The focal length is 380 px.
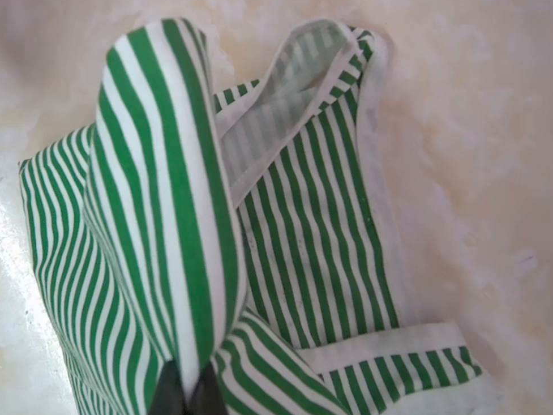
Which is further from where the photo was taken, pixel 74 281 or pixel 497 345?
pixel 497 345

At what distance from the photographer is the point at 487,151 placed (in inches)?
10.09

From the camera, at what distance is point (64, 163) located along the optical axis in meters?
0.21

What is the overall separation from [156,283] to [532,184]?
24.5 cm

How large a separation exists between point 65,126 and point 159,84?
17.1 cm

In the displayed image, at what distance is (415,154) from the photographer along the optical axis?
250 mm

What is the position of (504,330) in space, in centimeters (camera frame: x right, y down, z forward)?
(12.3, 6.3, 26.1)

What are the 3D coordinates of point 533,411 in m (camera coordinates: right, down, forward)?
(0.136, 0.104, 0.265)

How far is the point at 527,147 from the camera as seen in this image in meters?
0.26

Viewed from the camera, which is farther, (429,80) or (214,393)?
(429,80)

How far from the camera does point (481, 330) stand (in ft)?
0.85

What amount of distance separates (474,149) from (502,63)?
0.167 ft

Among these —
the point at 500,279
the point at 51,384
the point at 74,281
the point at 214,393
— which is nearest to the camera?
the point at 214,393

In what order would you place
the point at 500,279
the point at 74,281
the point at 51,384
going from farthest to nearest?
the point at 500,279, the point at 51,384, the point at 74,281

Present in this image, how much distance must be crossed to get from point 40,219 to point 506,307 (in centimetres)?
27.6

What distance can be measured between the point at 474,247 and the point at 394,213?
0.157 feet

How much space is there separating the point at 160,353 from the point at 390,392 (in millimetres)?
179

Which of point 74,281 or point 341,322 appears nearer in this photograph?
point 74,281

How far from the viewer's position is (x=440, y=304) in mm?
255

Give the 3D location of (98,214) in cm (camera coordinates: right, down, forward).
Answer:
(-5.1, 0.2, 10.1)

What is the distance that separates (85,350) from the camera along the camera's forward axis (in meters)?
0.17

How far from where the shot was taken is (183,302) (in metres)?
0.09

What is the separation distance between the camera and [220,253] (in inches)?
3.42
